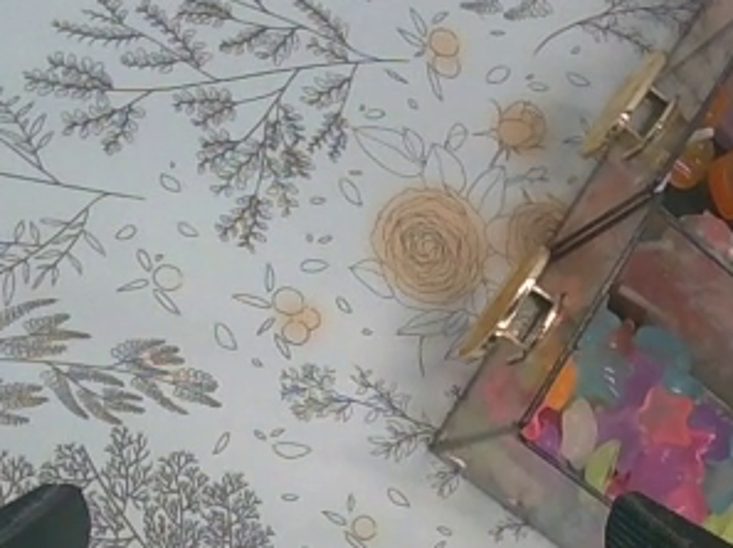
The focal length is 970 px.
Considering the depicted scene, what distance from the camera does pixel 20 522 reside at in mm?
123

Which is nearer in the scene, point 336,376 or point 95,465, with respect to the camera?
point 95,465

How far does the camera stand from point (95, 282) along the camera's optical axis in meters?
0.28

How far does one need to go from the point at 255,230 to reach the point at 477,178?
7.8 centimetres

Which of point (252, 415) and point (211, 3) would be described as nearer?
point (252, 415)

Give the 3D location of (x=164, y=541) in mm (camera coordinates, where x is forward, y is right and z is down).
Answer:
(266, -57, 75)

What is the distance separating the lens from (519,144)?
1.104ft

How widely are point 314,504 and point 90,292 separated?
0.09 m

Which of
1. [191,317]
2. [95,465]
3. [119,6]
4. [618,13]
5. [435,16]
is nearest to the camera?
[95,465]

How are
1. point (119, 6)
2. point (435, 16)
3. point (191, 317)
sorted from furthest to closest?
point (435, 16)
point (119, 6)
point (191, 317)

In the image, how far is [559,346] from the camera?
0.844 feet

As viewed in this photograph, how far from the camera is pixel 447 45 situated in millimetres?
338

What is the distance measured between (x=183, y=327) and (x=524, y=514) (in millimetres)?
118

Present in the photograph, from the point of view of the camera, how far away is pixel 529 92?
1.127ft

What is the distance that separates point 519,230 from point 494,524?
9.7 cm

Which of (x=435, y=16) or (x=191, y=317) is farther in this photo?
(x=435, y=16)

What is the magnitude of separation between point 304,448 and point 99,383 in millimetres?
62

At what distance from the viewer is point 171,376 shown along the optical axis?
279mm

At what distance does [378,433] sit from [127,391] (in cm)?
7.6

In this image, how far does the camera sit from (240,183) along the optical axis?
11.90 inches

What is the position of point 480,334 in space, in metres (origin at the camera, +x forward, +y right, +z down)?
(0.279, 0.032, 0.018)

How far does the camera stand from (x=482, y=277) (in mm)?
319

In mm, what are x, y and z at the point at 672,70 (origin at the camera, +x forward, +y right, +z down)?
(344, 105, -69)
